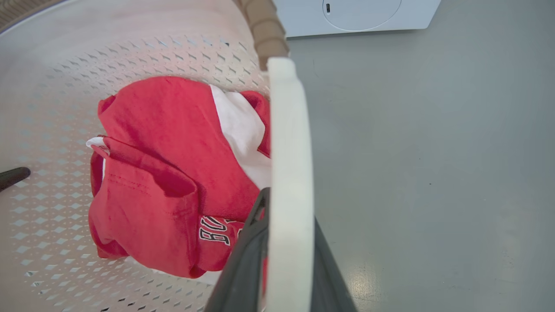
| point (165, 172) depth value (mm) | 184 |
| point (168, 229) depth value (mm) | 169 |
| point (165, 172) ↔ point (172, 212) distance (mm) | 38 |
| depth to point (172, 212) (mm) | 167 |
